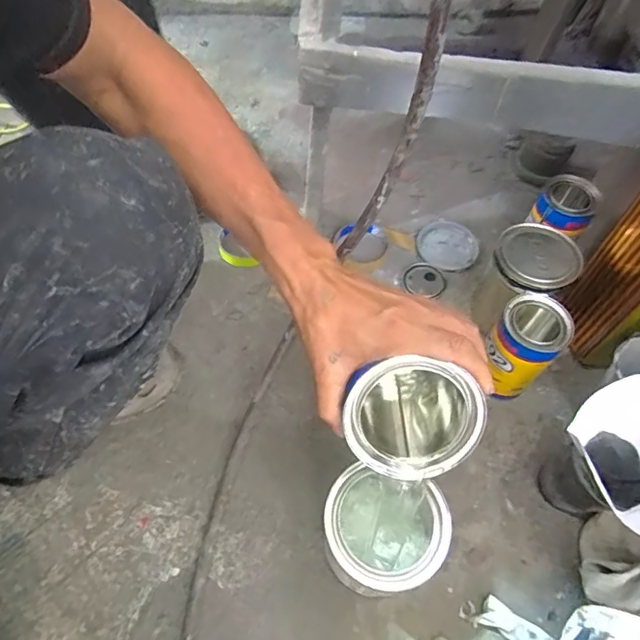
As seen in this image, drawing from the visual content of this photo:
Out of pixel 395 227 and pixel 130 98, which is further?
pixel 395 227

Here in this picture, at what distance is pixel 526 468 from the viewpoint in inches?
22.17

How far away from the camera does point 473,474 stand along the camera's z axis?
566 millimetres

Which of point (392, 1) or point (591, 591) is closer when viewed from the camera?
point (591, 591)

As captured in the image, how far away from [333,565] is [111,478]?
267 mm

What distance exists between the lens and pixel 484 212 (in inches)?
31.16

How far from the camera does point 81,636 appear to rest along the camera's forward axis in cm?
48.4

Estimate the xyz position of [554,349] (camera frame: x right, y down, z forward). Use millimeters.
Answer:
(243, 31, 508)

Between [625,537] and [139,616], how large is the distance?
49.7cm

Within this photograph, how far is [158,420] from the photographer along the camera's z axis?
0.597 metres

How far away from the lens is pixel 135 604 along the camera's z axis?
49.6cm

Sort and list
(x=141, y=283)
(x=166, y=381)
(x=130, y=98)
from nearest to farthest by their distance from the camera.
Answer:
(x=141, y=283) < (x=130, y=98) < (x=166, y=381)

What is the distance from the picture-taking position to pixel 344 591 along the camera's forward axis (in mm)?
499

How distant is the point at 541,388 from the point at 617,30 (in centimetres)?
76.0

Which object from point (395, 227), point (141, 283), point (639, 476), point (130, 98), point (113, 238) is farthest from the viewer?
point (395, 227)

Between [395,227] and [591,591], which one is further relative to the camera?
[395,227]

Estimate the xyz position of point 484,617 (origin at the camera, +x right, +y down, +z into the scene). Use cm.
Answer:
(16.0, 28.9, 47.4)

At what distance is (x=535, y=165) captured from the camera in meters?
0.821

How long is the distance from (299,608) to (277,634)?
0.031 meters

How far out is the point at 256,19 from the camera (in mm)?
1065

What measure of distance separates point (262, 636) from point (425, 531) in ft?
0.630

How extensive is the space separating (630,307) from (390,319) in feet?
1.128

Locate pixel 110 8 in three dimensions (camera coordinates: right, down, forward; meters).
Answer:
(-0.138, -0.205, 0.321)
